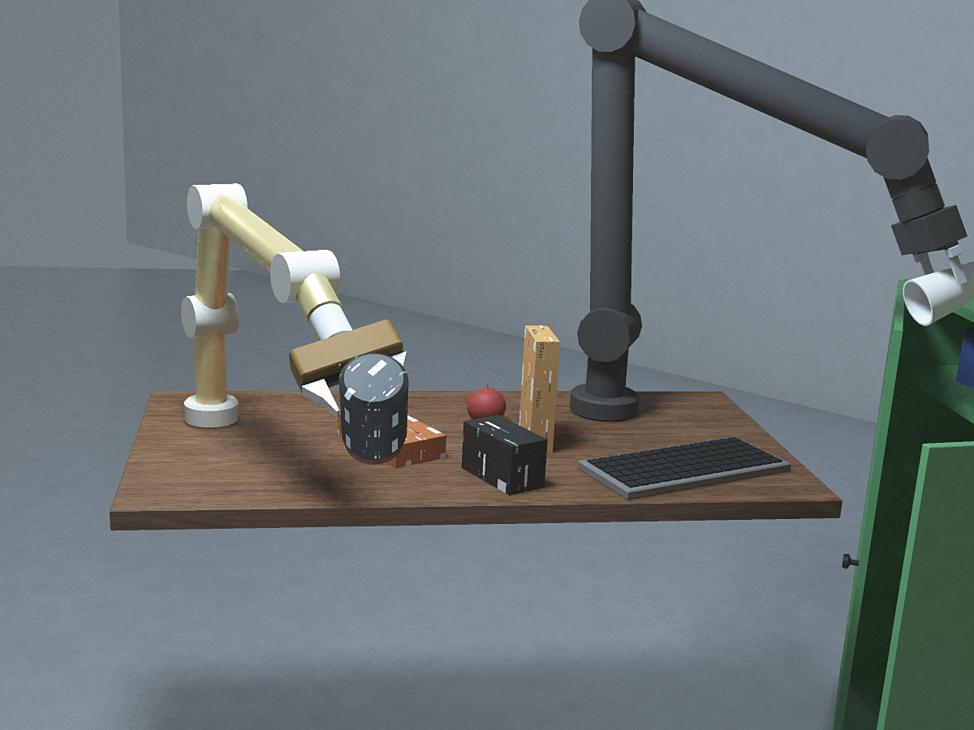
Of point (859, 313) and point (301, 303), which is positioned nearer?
point (301, 303)

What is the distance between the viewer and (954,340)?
8.091 ft

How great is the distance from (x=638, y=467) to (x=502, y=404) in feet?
0.915

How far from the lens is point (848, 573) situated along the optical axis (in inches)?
124.14

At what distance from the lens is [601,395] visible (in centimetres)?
203.8

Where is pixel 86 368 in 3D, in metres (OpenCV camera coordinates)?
(-1.494, 0.014, 4.524)

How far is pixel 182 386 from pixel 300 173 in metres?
1.832

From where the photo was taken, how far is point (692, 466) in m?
1.796

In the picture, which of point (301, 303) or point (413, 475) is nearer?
point (301, 303)

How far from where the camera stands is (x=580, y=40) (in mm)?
4806

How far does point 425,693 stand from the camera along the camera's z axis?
250.1 cm

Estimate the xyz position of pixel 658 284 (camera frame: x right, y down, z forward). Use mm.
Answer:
(681, -320, 4808)

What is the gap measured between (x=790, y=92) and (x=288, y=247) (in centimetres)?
79.5

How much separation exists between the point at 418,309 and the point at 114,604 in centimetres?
297.1

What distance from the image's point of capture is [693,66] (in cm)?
185.8

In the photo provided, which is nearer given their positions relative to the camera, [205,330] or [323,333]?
[323,333]

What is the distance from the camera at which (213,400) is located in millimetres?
1900
